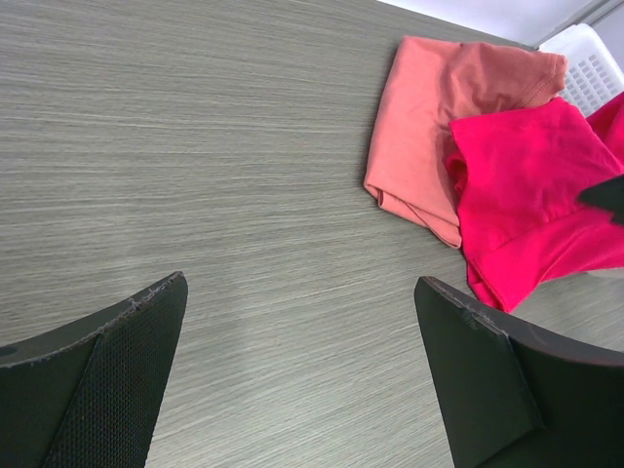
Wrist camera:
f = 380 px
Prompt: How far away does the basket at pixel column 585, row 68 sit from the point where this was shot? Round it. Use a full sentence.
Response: The z-distance from the camera to the basket at pixel column 585, row 68 is 60 cm.

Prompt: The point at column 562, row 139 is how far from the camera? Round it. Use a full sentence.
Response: Looking through the camera, the point at column 562, row 139 is about 42 cm away.

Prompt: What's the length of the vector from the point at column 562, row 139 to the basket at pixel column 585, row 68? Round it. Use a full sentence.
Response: Taking depth into account, the point at column 562, row 139 and the basket at pixel column 585, row 68 are 29 cm apart.

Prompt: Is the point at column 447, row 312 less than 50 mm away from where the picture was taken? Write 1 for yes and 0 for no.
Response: 0

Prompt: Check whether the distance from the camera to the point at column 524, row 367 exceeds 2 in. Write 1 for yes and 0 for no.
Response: 1

